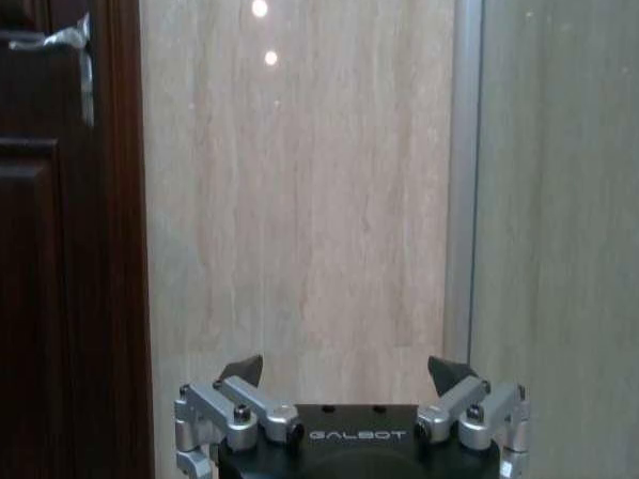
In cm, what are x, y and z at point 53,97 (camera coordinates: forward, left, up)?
(61.7, 46.4, 18.5)

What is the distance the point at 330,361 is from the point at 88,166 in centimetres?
50.2

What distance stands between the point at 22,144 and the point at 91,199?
0.13 metres

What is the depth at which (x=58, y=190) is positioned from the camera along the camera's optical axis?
62.7cm

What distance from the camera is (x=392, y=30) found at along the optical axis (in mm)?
554

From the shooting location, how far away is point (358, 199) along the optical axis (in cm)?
56.3

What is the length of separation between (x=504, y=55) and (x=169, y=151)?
1.748 feet

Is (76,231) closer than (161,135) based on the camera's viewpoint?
No

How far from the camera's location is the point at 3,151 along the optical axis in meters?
0.62

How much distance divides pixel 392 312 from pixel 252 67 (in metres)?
0.37

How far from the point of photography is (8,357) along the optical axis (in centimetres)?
64.2

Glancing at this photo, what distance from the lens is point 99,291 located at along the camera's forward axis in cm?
64.3

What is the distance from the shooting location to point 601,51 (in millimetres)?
575

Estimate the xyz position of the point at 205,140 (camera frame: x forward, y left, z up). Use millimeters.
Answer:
(544, 176, 115)

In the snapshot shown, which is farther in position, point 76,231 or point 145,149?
point 76,231

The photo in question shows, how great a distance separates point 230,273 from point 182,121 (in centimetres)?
19.0

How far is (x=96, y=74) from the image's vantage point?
522 mm

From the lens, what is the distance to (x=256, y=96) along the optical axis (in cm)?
54.6

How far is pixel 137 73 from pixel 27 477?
0.61 metres

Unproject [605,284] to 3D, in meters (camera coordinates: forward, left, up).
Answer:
(0.597, -0.511, -0.061)
